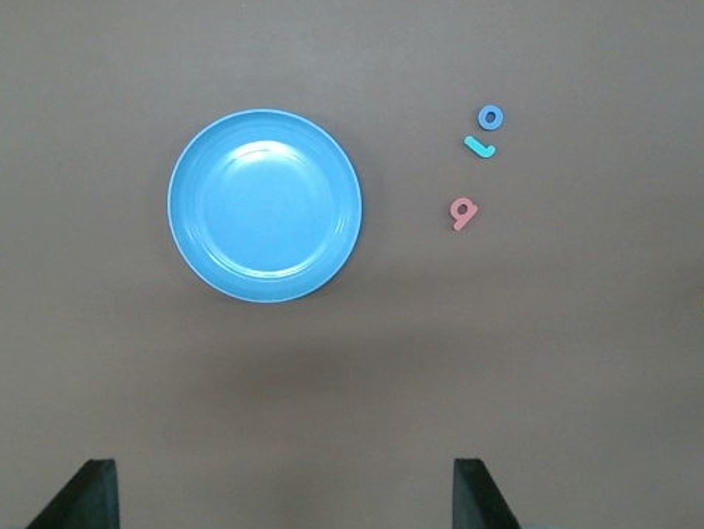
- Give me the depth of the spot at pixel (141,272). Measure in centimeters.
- 60.6 centimetres
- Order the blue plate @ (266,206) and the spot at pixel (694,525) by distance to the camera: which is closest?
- the blue plate @ (266,206)
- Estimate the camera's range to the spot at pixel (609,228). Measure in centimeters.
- 62.1 centimetres
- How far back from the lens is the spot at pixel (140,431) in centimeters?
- 64.0 centimetres
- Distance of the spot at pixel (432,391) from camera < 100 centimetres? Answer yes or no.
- yes
